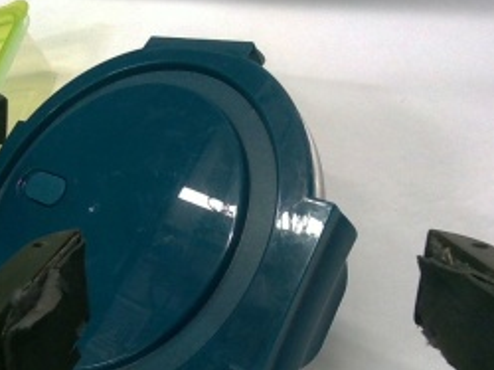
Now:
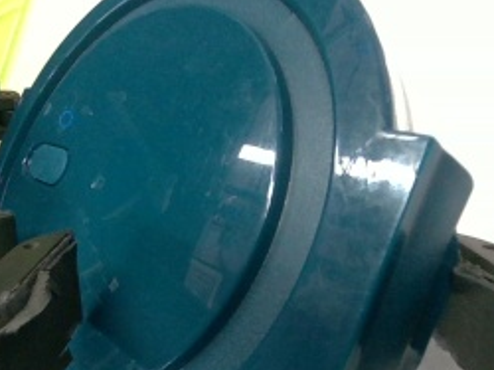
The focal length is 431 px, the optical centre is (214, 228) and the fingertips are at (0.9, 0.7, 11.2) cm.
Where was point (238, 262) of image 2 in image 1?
[208, 275]
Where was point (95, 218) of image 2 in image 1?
[92, 237]
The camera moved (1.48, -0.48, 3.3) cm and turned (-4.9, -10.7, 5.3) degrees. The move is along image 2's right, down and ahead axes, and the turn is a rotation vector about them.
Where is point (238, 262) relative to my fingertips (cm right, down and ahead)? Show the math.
Same point in image 1: (208, 275)
Lens distortion: small
With the camera's turn undone = (208, 275) rotated by (4.9, 10.7, -5.3) degrees = (292, 235)
Parallax in x = 292 - 238 = 54 px
Pixels from centre = 292 - 214 = 78 px
Depth = (focal length * move right - pixels from centre * move ahead) / parallax = (431 * 1.48 - 78 * 3.3) / 54 = (637.88 - 257.4) / 54 = 380.48 / 54 = 7.0 cm
Right of the camera = (x - centre x) * depth / focal length = (238 - 214) * 7.0 / 431 = 0.4 cm
Down from the camera = (y - centre y) * depth / focal length = (262 - 228) * 7.0 / 431 = 0.6 cm
Offset = (right, down, depth) - fingertips = (0.4, 0.6, 7.0) - (0.9, 0.7, 11.2) = (-0.5, -0.1, -4.2) cm
Between the fingers? maybe
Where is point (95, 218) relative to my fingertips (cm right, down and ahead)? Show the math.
Same point in image 1: (92, 237)
Lens distortion: small
With the camera's turn undone = (92, 237) rotated by (4.9, 10.7, -5.3) degrees = (175, 208)
Parallax in x = 175 - 95 = 80 px
Pixels from centre = 175 - 214 = -39 px
Depth = (focal length * move right - pixels from centre * move ahead) / parallax = (431 * 1.48 - (-39) * 3.3) / 80 = (637.88 - (-128.7)) / 80 = 766.58 / 80 = 9.6 cm
Right of the camera = (x - centre x) * depth / focal length = (95 - 214) * 9.6 / 431 = -2.7 cm
Down from the camera = (y - centre y) * depth / focal length = (218 - 228) * 9.6 / 431 = -0.2 cm
Offset = (right, down, depth) - fingertips = (-2.7, -0.2, 9.6) - (0.9, 0.7, 11.2) = (-3.6, -0.9, -1.6) cm
Between the fingers? maybe
